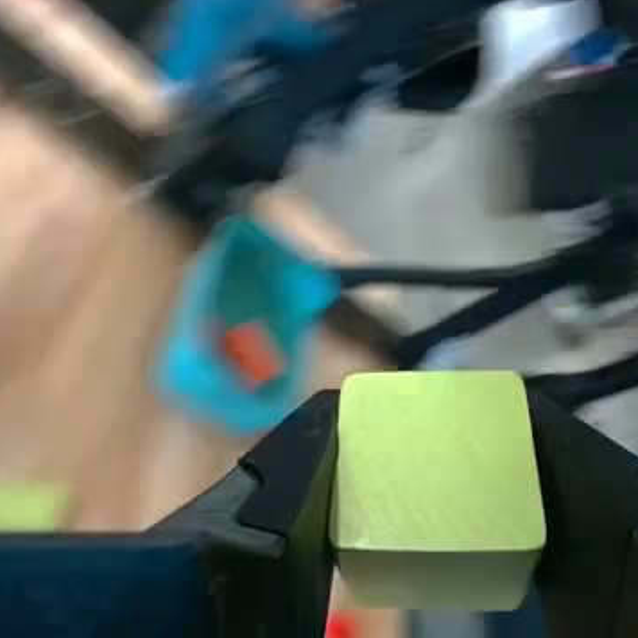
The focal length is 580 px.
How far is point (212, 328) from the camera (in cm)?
58.3
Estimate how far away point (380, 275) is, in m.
0.721
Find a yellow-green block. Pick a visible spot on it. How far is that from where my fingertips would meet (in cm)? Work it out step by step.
Where the fingertips would meet: at (426, 422), depth ≈ 11.0 cm
Yellow-green block: at (436, 468), depth ≈ 8.6 cm
Ahead = object depth − fingertip depth = 8.6 − 11.0 = -2.4 cm
Right of the fingertips ≈ -0.1 cm
Down from the fingertips ≈ 0.3 cm
Total distance = √(ahead² + right² + down²) = √((-2.4)² + (-0.1)² + 0.3²) = 2.4 cm
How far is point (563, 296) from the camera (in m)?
0.725
